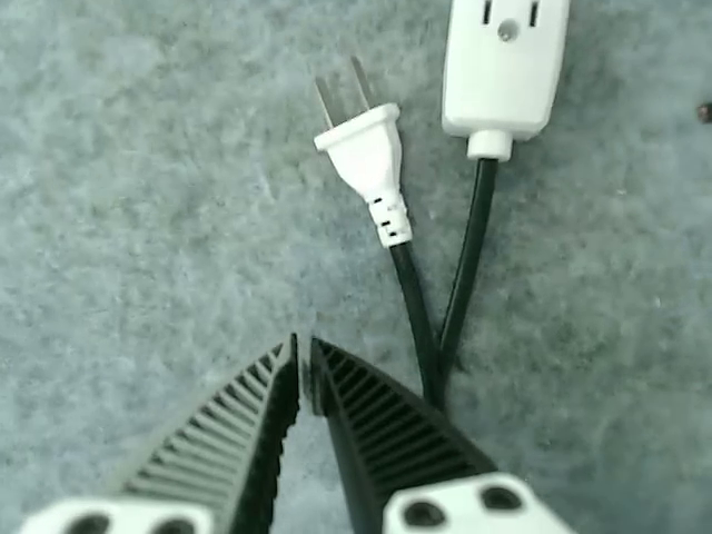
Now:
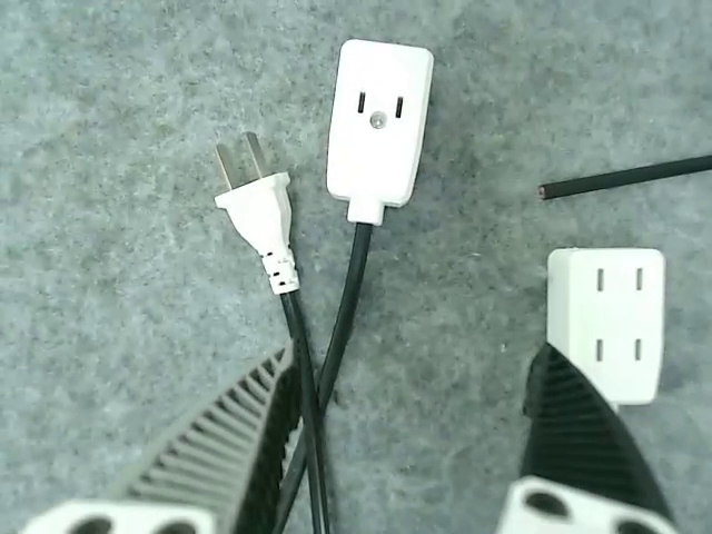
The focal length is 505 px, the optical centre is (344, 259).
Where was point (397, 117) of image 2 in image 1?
[531, 26]
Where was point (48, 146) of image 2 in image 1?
[128, 93]
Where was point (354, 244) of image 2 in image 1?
[476, 184]
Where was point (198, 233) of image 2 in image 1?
[294, 181]
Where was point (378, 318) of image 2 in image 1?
[504, 271]
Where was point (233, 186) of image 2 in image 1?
[334, 123]
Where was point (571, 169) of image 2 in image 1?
out of view
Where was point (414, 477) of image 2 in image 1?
[555, 453]
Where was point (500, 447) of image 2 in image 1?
[657, 418]
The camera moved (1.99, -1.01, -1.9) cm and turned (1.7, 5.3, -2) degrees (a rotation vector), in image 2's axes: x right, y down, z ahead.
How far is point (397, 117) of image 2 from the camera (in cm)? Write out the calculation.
Same point in image 1: (531, 26)
Lens distortion: small
With the camera's turn undone = (531, 26) rotated by (-1.7, -5.3, 2) degrees = (485, 56)
Shift in x = 485 - 397 = 88 px
Pixels from centre = 485 - 344 = 141 px
Depth = (focal length · move right - pixels from centre · move ahead) / shift = (505 · 1.99 - 141 · (-1.9)) / 88 = (1004.95 - (-267.9)) / 88 = 1272.85 / 88 = 14.5 cm
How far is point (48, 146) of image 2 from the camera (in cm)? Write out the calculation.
Same point in image 1: (128, 93)
Lens distortion: small
With the camera's turn undone = (128, 93) rotated by (-1.7, -5.3, 2) degrees = (79, 94)
Shift in y = 94 - 146 = -52 px
Pixels from centre = 94 - 259 = -165 px
Depth = (focal length · move down - pixels from centre · move ahead) / shift = (505 · (-1.01) - (-165) · (-1.9)) / (-52) = (-510.05 - 313.5) / (-52) = -823.55 / (-52) = 15.8 cm
